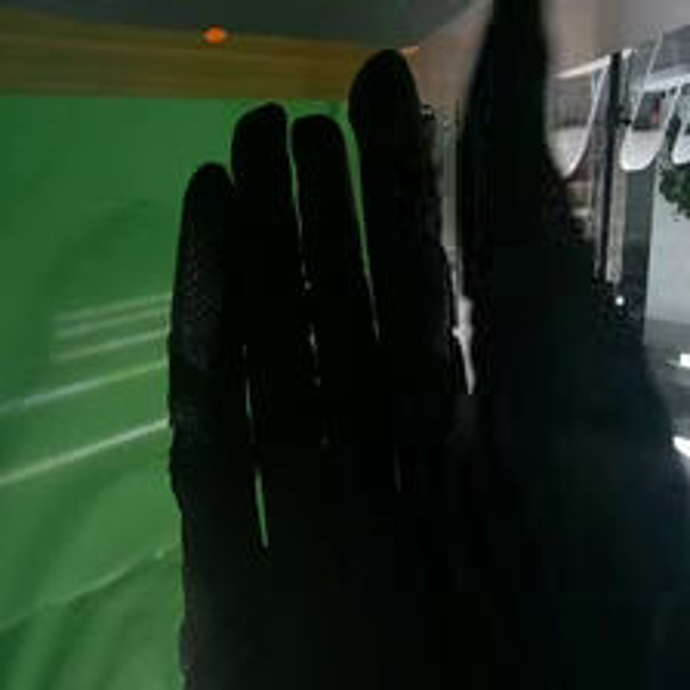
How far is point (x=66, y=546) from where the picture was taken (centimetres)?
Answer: around 102.7 centimetres
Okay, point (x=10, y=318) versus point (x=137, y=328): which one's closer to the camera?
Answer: point (x=10, y=318)
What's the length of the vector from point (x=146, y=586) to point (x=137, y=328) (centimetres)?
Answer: around 49.9 centimetres
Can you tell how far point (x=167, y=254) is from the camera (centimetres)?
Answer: around 112.2 centimetres
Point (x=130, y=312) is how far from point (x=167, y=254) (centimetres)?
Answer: around 15.0 centimetres
